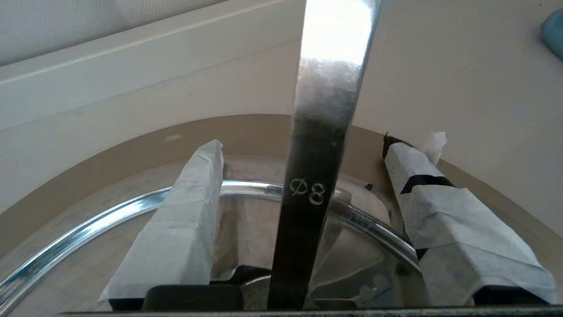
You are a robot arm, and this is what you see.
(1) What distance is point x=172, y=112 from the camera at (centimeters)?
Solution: about 16.3 centimeters
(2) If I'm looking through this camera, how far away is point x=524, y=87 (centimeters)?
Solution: about 14.9 centimeters
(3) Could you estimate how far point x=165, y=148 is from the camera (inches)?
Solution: about 5.8 inches
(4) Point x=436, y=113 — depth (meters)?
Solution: about 0.147 meters
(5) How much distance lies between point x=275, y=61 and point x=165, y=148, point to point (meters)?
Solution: about 0.083 meters
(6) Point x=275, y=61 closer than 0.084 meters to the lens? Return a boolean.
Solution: false
